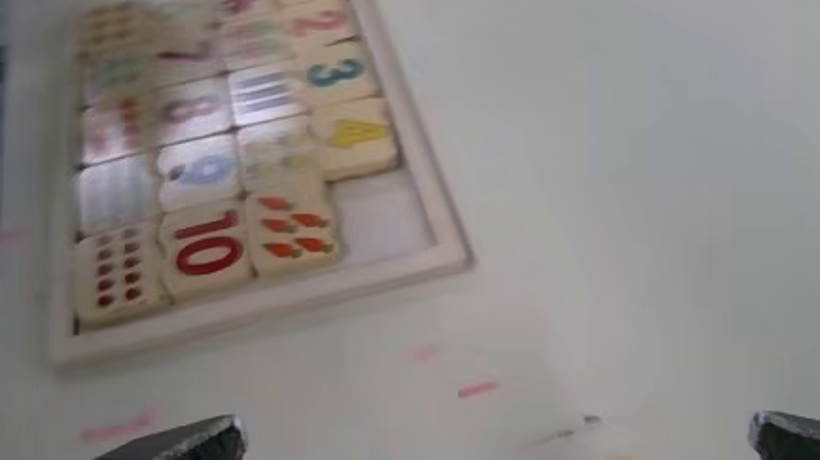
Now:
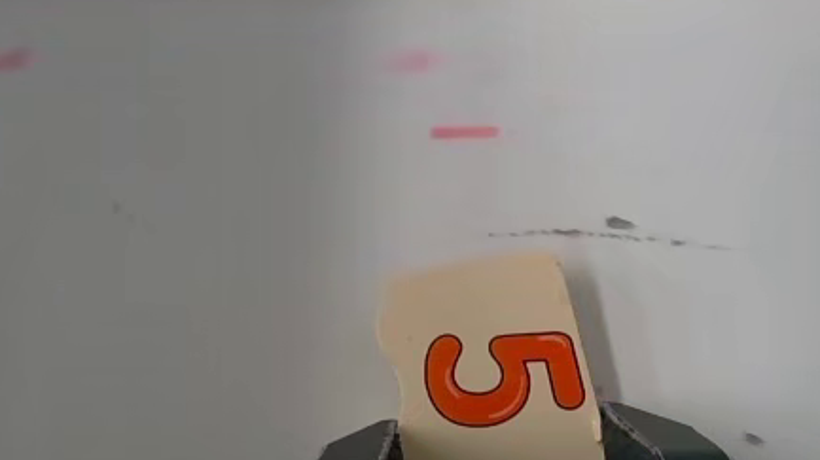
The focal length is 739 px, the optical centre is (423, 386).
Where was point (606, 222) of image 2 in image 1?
[585, 420]
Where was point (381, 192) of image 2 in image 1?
[444, 441]
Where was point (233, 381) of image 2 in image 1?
out of view
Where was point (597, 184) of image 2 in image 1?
[568, 399]
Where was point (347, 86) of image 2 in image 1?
[390, 379]
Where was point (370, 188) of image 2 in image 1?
[436, 441]
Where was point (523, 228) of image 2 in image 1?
[538, 438]
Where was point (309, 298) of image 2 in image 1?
out of view
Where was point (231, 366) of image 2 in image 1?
out of view
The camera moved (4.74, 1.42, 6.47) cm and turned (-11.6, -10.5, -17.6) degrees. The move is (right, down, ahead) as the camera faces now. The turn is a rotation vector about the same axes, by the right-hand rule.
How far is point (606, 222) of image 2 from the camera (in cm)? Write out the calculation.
Same point in image 1: (585, 420)
Lens distortion: small
With the camera's turn undone = (585, 420) rotated by (11.6, 10.5, 17.6) degrees = (738, 342)
Disparity in x = 738 − 606 = 132 px
Pixels from centre = 738 − 423 = 315 px
Depth = (focal length × move right − pixels from centre × move ahead) / disparity = (739 × 4.74 − 315 × 6.47) / 132 = (3502.86 − 2038.05) / 132 = 1464.81 / 132 = 11.1 cm
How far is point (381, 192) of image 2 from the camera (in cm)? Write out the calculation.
Same point in image 1: (444, 441)
Lens distortion: small
With the camera's turn undone = (444, 441) rotated by (11.6, 10.5, 17.6) degrees = (586, 317)
Disparity in x = 586 − 381 = 205 px
Pixels from centre = 586 − 423 = 163 px
Depth = (focal length × move right − pixels from centre × move ahead) / disparity = (739 × 4.74 − 163 × 6.47) / 205 = (3502.86 − 1054.61) / 205 = 2448.25 / 205 = 11.9 cm
